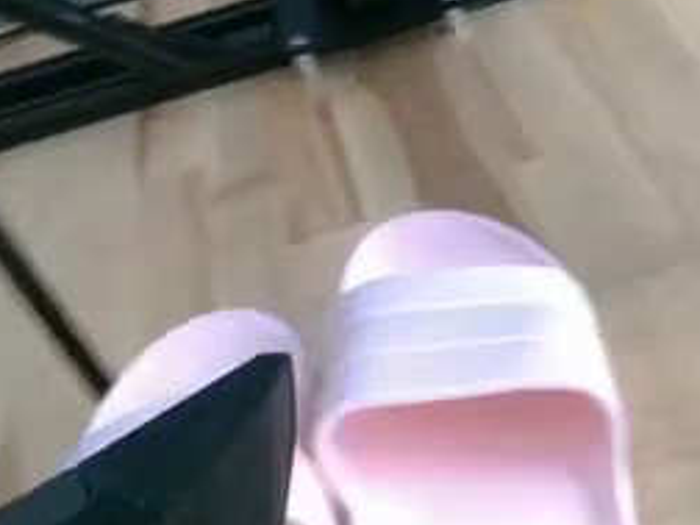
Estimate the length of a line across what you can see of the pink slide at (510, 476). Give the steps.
Actual size ≈ 9.1 cm
Edge pixels: (341, 500), (627, 461)
Size in pixels = sqrt((627 - 341)^2 + (500 - 461)^2) = 289 px
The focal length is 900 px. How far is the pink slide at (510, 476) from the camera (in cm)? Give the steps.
Distance from the camera = focal length * actual size / size in pixels = 900 * 9.1 / 289 = 28.3 cm
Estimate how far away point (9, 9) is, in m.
0.564
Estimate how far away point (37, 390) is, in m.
0.455
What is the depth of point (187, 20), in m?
0.661
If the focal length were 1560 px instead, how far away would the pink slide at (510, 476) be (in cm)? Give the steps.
Distance from the camera = focal length * actual size / size in pixels = 1560 * 9.1 / 289 = 49.1 cm
